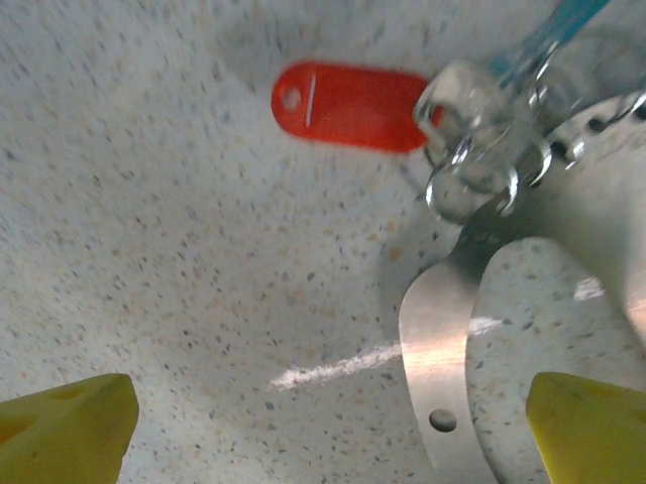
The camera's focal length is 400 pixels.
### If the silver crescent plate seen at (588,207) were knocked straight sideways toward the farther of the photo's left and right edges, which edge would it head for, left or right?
left

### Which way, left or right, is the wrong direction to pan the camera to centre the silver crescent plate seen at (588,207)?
left

